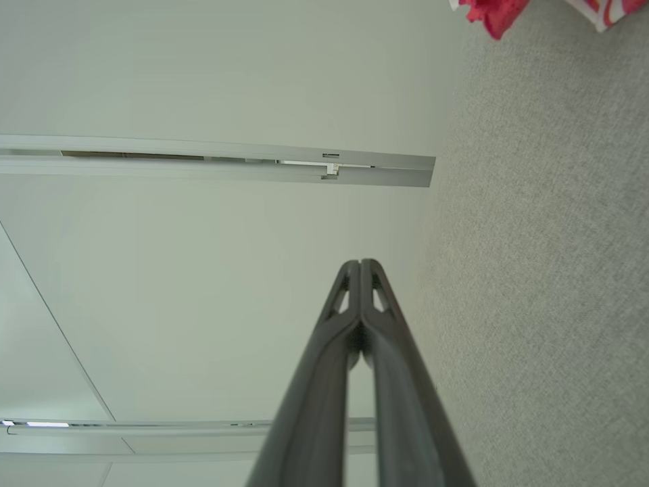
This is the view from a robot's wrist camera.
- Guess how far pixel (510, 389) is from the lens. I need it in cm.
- 21.1 centimeters
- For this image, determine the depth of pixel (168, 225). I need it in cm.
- 82.1 centimeters
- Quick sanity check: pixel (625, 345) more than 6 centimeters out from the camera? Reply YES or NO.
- YES
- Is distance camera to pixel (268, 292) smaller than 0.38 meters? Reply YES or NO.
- NO
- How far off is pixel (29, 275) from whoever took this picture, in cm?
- 90.2 centimeters
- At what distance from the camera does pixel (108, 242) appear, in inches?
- 33.4 inches
